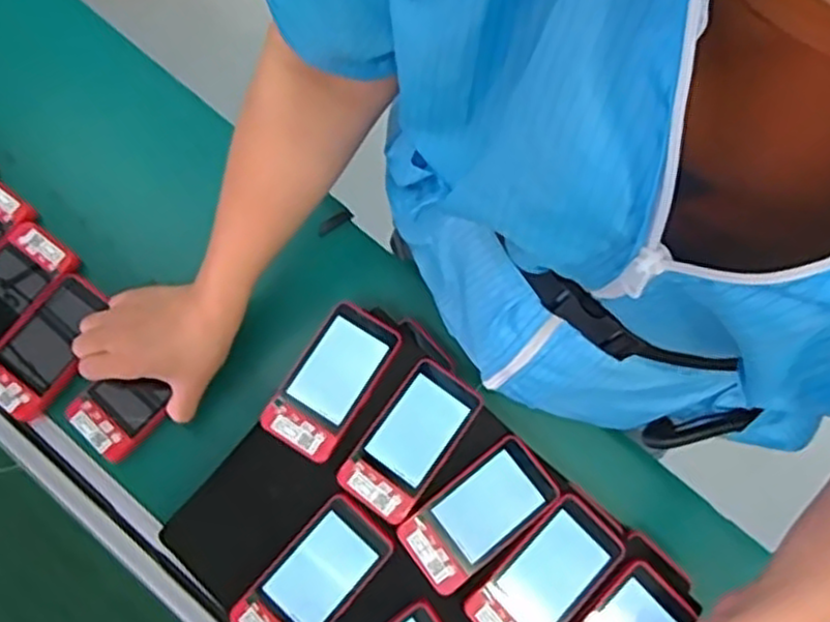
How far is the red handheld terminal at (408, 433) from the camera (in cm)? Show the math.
Edges: (461, 382), (365, 506)
True size ~ 12.4 cm
Apparent size = sqrt((461 - 365)**2 + (506 - 382)**2) = 157 px
Focal length ~ 740 px
Distance from the camera = focal length * true size / apparent size = 740 * 12.4 / 157 = 58.4 cm
